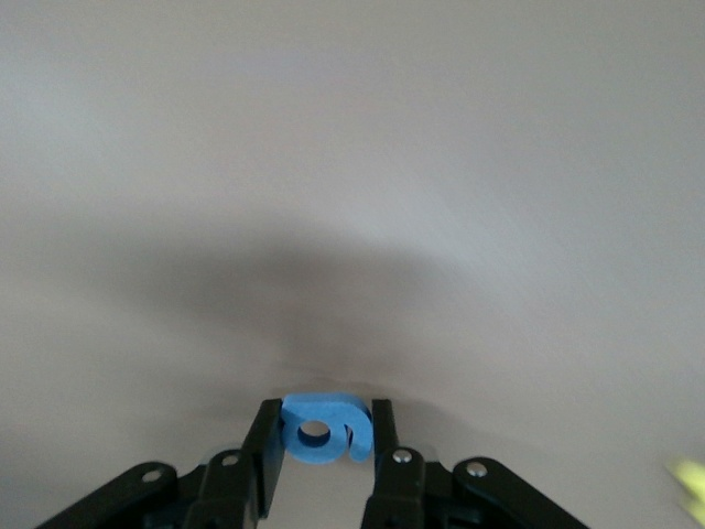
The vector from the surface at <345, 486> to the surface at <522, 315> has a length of 102 mm.
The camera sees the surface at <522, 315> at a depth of 172 mm.
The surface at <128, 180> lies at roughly 170 mm from the camera.
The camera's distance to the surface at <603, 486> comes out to 175 mm.
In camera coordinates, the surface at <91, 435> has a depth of 177 mm.
